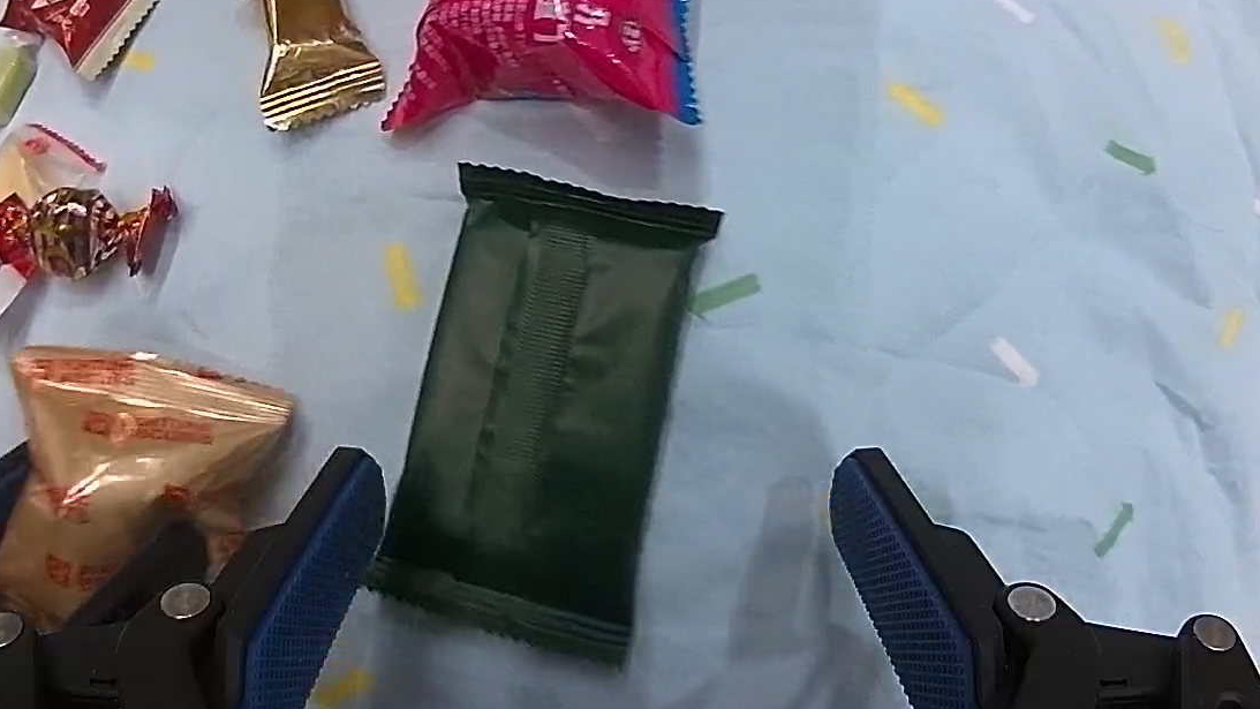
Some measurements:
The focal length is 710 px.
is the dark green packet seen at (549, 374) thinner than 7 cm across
yes

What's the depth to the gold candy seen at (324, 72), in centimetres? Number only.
15.2

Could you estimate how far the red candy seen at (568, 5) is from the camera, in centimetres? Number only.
12.6

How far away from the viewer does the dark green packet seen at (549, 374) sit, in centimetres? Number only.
13.3

